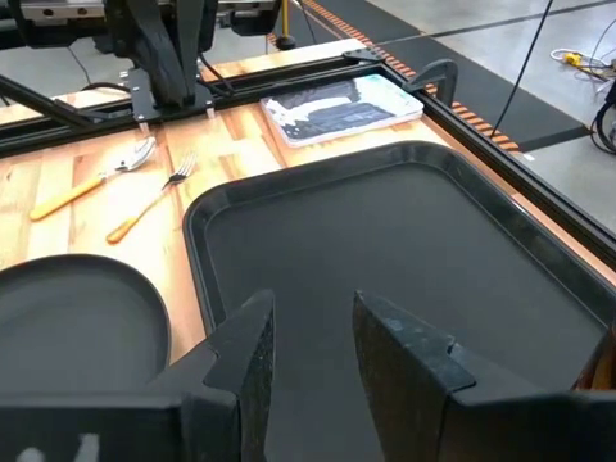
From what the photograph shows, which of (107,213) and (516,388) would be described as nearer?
(516,388)

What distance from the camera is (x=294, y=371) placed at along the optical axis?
0.356 meters

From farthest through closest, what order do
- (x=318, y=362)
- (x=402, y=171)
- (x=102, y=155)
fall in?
(x=102, y=155)
(x=402, y=171)
(x=318, y=362)

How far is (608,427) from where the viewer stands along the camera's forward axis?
3.7 cm

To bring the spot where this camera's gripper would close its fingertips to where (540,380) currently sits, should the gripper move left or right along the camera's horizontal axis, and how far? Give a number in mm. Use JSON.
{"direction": "right", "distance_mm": 186}

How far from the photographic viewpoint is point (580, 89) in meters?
2.498

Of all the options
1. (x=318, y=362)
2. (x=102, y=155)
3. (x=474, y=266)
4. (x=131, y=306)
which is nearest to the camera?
(x=318, y=362)

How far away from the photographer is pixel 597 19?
3229 millimetres

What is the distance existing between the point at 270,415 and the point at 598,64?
3205 millimetres

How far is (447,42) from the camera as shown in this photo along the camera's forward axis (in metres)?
3.030

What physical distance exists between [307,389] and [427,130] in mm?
433

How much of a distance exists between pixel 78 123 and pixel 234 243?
0.371 meters

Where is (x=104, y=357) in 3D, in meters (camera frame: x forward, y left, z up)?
(0.361, 0.184, -0.114)

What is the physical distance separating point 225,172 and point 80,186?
197mm

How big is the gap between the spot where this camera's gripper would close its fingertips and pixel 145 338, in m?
0.315

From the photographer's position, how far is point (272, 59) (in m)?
0.809

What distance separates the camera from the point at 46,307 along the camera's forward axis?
0.398 metres

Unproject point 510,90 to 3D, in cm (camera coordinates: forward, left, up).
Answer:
(249.0, -116.3, 81.3)

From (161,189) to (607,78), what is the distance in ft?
9.565

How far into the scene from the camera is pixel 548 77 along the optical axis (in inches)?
103.13

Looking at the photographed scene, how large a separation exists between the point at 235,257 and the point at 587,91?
2.738 meters

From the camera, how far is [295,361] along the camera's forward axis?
363 millimetres

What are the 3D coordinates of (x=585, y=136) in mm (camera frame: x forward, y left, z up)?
(2149, -1369, 466)

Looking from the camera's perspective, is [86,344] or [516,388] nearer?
[516,388]

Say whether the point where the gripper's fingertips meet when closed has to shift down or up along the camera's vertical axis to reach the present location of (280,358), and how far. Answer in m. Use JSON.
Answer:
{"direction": "down", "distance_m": 0.093}

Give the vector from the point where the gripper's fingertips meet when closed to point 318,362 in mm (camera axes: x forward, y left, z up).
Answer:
(253, -6, -95)

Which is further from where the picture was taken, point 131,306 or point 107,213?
point 107,213
